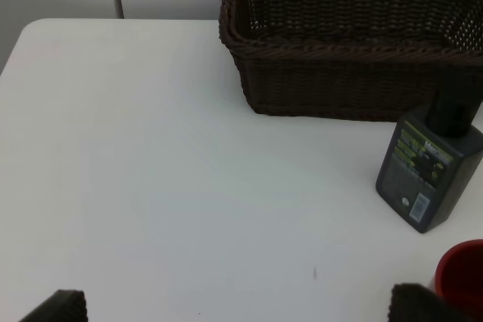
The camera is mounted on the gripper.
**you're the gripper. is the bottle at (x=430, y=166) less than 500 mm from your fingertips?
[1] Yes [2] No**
1

